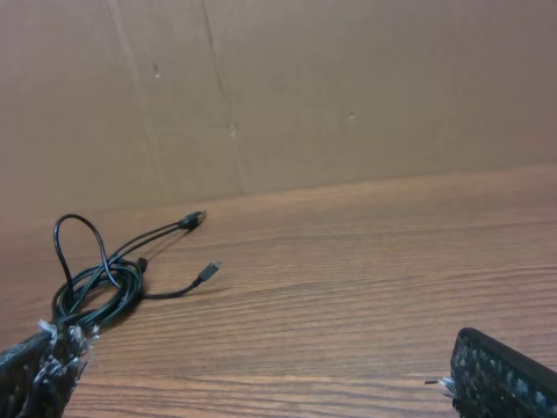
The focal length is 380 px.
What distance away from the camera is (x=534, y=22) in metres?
0.500

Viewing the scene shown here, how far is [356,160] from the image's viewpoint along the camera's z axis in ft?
1.995

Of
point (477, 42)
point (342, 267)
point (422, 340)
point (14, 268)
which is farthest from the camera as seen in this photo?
point (14, 268)

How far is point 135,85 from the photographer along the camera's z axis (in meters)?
0.600

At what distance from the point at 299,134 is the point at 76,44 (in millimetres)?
382

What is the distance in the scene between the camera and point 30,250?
0.609 meters

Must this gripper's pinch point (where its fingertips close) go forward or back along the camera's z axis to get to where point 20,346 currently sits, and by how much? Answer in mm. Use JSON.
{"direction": "back", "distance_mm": 20}

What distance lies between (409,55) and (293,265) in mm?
343

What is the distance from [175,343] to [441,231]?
0.322 m

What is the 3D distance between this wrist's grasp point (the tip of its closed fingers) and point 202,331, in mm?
295

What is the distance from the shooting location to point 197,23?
1.807 ft

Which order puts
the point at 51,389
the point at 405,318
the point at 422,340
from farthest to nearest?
the point at 405,318 > the point at 422,340 > the point at 51,389

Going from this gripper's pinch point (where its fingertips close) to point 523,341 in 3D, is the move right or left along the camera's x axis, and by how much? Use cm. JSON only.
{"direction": "right", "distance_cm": 19.4}

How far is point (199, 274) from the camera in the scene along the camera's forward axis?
46.0 cm

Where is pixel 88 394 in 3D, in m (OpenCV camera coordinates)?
(-0.165, 0.161, 0.322)

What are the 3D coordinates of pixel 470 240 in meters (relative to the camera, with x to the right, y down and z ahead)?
(0.214, 0.036, 0.423)

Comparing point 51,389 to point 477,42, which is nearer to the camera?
point 51,389

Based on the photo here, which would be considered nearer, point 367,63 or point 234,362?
point 234,362

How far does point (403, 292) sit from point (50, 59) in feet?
2.072

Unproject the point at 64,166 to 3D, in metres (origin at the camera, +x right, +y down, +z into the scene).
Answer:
(-0.392, -0.078, 0.677)

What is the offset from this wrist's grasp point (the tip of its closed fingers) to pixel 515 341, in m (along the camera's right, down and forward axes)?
(0.188, 0.070, 0.202)

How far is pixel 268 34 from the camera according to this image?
545mm

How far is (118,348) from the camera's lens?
36.6 cm

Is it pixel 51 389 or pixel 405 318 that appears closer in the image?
pixel 51 389

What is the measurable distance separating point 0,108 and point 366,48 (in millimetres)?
623

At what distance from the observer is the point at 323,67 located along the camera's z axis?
21.87 inches

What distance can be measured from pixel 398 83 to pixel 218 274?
14.75 inches
